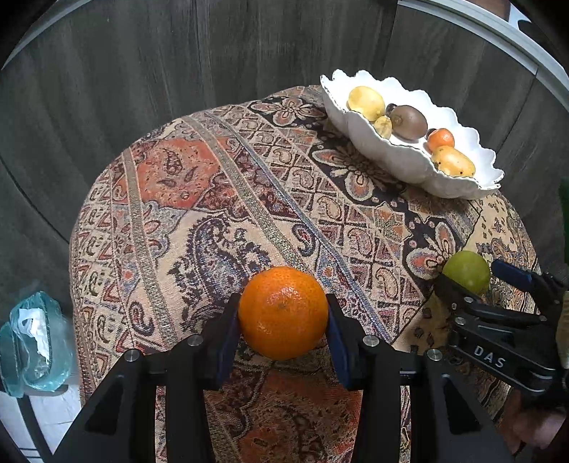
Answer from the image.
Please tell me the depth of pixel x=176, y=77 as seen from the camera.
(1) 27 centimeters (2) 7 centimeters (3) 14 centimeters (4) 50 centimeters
1
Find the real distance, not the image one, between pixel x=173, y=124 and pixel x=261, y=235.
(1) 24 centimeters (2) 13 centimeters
1
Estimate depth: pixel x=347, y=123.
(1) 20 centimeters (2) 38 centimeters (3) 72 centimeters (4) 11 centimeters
1
